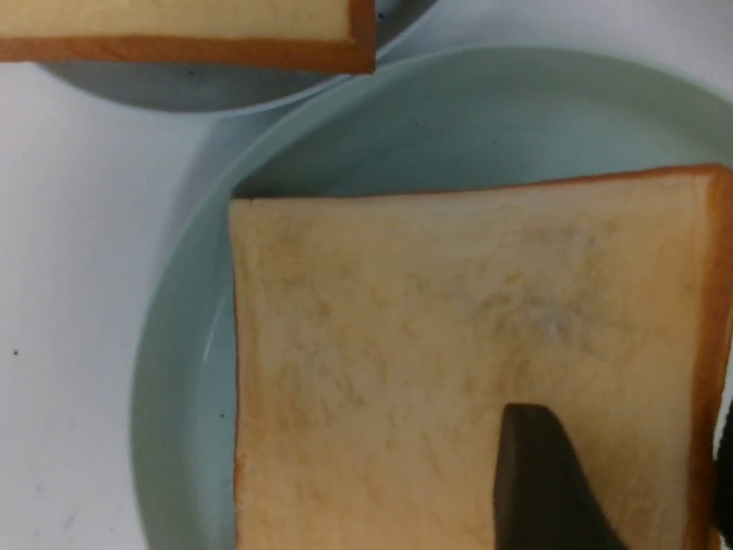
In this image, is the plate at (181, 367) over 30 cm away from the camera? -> no
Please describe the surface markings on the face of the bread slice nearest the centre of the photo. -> The face of the slice has faint, mottled brown streaks and patches.
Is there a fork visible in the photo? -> No, there is not.
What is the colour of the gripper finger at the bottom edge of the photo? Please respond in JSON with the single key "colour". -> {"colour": "black"}
